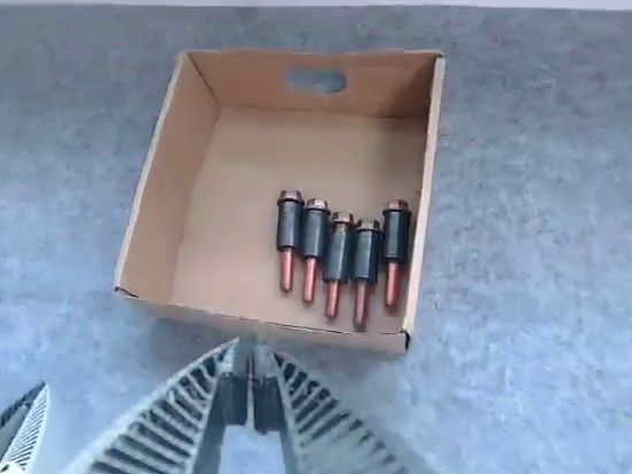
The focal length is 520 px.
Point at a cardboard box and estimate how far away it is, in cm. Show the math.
Location: (153, 216)
Edges: (260, 333), (296, 53)
Span in the image = sqrt((296 - 260)^2 + (333 - 53)^2) = 282 px
Real span ≈ 19.6 cm
Distance = focal length * real span / span in the image = 520 * 19.6 / 282 = 36.1 cm
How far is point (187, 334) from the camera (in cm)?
38.6
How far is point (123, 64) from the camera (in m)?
0.49
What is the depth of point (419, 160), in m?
0.38
